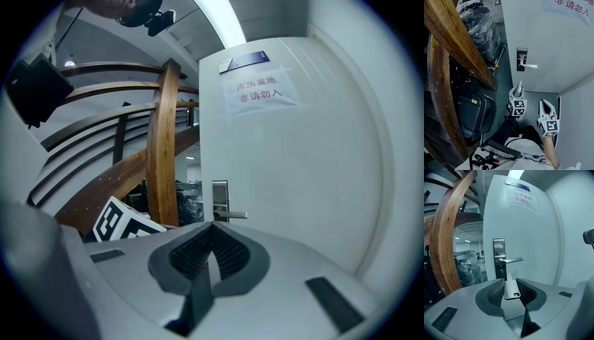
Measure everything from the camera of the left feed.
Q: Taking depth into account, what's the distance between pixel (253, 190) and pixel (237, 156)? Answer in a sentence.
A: The straight-line distance between pixel (253, 190) and pixel (237, 156) is 15 centimetres.
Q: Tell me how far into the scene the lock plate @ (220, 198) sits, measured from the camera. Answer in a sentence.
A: Along the camera's viewing axis, the lock plate @ (220, 198) is 41 centimetres out.
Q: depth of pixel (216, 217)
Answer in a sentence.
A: As far as I can tell, pixel (216, 217) is 41 centimetres from the camera.
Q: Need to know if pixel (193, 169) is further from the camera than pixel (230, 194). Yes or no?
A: Yes.
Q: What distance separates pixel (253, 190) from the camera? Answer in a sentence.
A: Looking through the camera, pixel (253, 190) is about 36 centimetres away.
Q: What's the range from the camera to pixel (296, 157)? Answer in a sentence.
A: Pixel (296, 157) lies at roughly 29 centimetres from the camera.
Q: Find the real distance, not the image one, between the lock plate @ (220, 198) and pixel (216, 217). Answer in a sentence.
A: Measured in 3D, the distance from the lock plate @ (220, 198) to pixel (216, 217) is 9 centimetres.
